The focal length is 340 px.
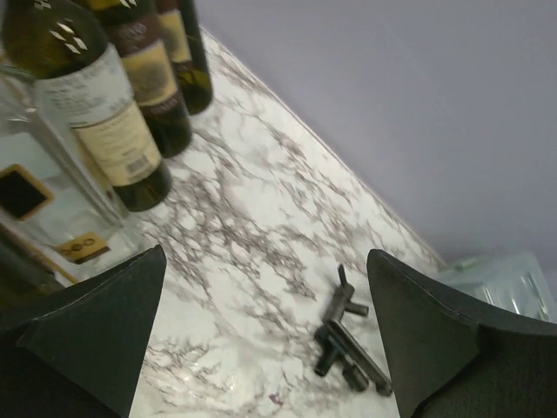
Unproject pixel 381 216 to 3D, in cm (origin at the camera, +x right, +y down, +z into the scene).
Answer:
(23.8, 0.7, 81.0)

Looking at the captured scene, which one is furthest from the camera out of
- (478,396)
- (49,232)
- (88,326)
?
(49,232)

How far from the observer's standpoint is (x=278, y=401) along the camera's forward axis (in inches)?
18.48

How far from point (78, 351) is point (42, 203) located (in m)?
0.21

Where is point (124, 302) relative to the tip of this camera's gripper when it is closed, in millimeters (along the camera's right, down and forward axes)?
(-44, 10, -39)

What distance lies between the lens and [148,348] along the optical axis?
383 millimetres

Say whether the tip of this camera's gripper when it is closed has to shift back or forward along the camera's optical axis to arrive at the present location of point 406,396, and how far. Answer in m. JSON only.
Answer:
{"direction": "back", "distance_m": 0.043}

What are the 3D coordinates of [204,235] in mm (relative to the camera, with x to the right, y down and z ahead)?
(-107, 31, 477)

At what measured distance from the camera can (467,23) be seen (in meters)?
0.51

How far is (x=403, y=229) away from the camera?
863mm

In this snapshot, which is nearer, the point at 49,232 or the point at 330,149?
the point at 49,232

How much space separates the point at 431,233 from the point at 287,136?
493 millimetres

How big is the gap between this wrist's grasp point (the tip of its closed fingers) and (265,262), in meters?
0.39

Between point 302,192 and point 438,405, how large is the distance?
22.41 inches

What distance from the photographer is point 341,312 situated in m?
0.57

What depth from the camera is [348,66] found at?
0.62 m

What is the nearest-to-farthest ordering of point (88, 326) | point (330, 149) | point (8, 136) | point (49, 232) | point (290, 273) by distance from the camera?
point (88, 326), point (8, 136), point (49, 232), point (290, 273), point (330, 149)

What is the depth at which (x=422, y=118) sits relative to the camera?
657 mm

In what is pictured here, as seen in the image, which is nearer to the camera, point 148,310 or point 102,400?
point 102,400

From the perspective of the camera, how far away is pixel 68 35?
24.5cm

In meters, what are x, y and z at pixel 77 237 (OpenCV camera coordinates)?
(-0.176, 0.021, 0.291)

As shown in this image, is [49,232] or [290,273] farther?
[290,273]

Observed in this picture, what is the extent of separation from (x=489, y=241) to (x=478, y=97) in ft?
1.42

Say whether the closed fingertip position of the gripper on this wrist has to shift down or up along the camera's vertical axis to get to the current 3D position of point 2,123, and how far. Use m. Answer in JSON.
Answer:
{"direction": "up", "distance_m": 0.074}

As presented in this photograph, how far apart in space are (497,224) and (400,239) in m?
0.23

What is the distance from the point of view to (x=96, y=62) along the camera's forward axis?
260 mm

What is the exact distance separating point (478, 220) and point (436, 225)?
95 mm
